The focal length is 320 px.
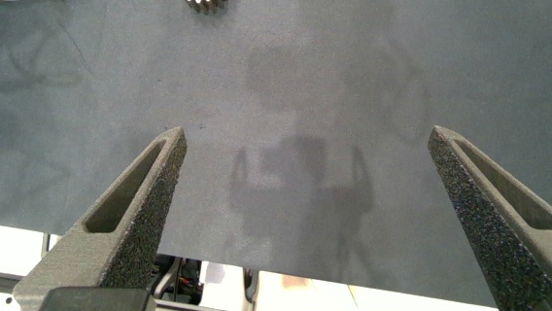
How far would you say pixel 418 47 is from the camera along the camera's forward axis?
0.282 metres

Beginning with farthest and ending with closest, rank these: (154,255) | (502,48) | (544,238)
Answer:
(502,48), (154,255), (544,238)

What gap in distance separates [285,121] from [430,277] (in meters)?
0.200

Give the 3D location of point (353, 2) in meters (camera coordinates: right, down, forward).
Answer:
(0.070, -0.139, 0.282)

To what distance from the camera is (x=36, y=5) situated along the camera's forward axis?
29.3 cm

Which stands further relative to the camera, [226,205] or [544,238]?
[226,205]

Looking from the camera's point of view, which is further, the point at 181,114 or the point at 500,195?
the point at 181,114

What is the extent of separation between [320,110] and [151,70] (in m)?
0.161

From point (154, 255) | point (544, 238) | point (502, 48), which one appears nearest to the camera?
point (544, 238)

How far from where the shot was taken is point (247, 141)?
0.294 m

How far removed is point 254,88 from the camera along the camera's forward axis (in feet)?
0.952

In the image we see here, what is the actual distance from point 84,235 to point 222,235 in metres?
0.232

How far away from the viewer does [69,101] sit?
0.297 metres

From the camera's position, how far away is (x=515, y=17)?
0.277 metres

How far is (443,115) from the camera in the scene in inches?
11.23

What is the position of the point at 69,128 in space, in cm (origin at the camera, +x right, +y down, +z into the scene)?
(-19.6, -2.5, 29.9)

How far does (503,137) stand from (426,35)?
117 millimetres

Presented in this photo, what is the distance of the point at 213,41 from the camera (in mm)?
289

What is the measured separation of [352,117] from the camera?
28.9cm

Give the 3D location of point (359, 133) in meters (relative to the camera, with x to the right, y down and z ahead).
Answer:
(0.076, -0.020, 0.290)

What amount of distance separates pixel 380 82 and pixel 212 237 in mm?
213

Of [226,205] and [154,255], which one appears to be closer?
[154,255]
